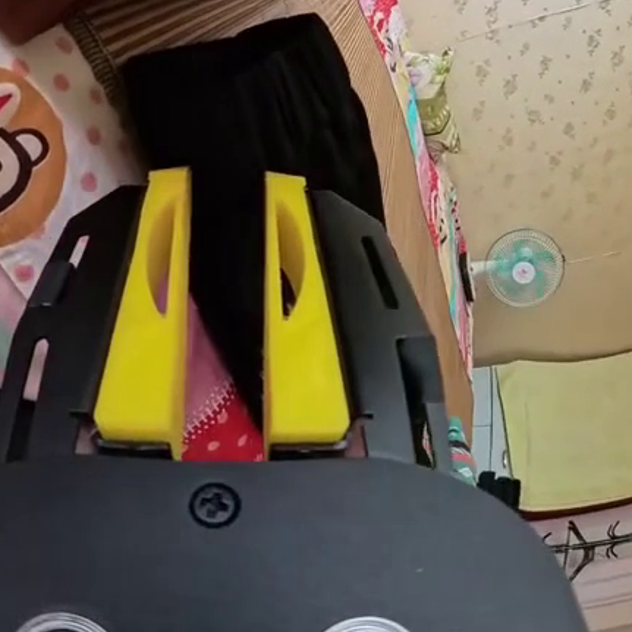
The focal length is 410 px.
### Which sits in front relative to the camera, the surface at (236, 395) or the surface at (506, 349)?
surface at (236, 395)

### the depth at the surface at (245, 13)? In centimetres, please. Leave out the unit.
34.6

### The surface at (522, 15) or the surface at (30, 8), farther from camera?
surface at (522, 15)

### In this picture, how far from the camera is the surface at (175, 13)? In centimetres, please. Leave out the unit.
24.5

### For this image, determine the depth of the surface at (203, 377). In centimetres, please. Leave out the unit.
28.4

